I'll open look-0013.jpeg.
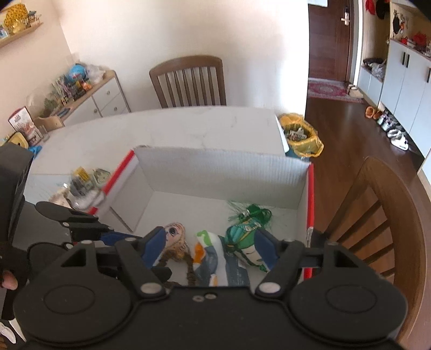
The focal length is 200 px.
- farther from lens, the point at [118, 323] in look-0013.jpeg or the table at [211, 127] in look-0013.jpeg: table at [211, 127] in look-0013.jpeg
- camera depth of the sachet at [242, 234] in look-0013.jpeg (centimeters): 23.1
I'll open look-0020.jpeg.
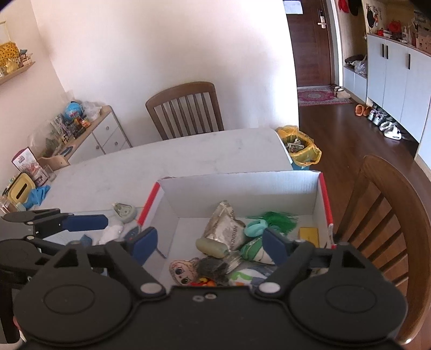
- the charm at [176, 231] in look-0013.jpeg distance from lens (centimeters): 28.3
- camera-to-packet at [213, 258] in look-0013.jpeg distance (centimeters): 22.2
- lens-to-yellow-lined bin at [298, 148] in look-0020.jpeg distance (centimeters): 122.5
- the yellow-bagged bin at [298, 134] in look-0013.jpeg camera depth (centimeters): 117.6
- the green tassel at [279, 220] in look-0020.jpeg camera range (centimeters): 33.6
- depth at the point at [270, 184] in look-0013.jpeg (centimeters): 28.4
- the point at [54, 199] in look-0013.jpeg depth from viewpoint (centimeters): 36.4
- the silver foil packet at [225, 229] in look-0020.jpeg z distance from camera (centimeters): 31.9
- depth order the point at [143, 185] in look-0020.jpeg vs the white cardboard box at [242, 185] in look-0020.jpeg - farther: point at [143, 185] in look-0020.jpeg
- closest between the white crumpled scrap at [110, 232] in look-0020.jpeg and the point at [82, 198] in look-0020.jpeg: white crumpled scrap at [110, 232] in look-0020.jpeg
